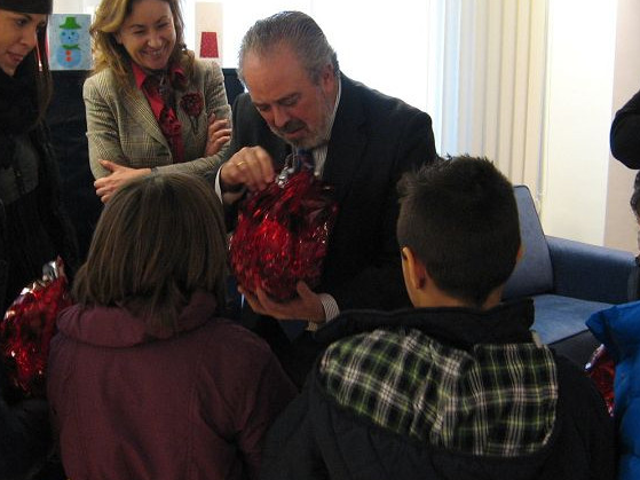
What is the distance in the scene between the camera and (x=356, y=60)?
472 cm

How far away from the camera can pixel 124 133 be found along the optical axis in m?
2.63

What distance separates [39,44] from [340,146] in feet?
3.02

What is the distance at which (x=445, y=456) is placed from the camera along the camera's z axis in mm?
1248

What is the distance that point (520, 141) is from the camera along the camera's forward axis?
5477mm

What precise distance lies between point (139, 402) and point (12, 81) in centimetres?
108

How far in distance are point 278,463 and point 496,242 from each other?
460 mm

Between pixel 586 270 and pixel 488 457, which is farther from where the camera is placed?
pixel 586 270

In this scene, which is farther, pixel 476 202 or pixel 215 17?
pixel 215 17

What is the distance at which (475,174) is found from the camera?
143 cm

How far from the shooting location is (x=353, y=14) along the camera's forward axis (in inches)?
183

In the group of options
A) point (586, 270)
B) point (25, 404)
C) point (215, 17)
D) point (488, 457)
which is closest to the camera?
point (488, 457)

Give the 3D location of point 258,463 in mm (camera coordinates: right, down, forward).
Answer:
(-99, 355, 1505)

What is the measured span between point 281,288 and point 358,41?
319cm

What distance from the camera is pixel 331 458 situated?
4.29 ft

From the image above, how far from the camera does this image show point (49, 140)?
8.05 feet

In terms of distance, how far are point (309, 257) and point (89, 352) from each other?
45cm

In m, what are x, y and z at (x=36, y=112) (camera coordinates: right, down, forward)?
(-0.70, -0.31, 2.26)

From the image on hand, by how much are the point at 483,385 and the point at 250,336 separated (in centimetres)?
41

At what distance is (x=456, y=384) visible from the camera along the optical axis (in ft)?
4.16

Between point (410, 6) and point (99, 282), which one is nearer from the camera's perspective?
point (99, 282)

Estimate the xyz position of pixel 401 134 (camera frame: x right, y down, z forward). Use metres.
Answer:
(0.16, -0.21, 1.90)

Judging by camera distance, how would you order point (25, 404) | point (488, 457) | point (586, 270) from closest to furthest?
point (488, 457), point (25, 404), point (586, 270)
